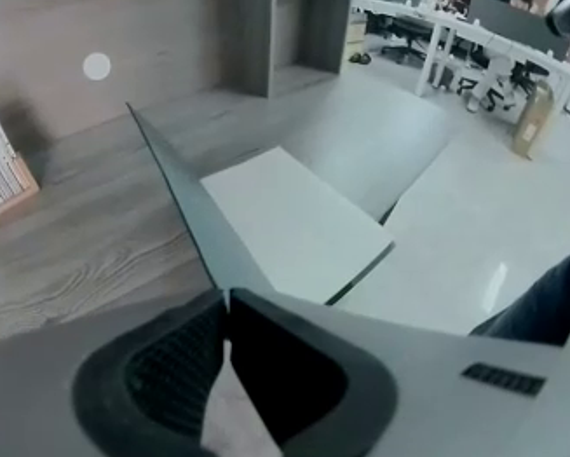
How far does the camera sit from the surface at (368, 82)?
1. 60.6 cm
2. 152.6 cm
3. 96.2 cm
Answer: 1. 60.6 cm
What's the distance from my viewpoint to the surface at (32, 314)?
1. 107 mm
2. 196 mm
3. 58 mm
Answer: 2. 196 mm
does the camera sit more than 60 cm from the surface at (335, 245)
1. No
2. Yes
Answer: 1. No
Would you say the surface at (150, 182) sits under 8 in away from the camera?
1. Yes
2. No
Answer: 2. No
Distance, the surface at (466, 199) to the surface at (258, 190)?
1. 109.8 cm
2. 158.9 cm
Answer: 2. 158.9 cm
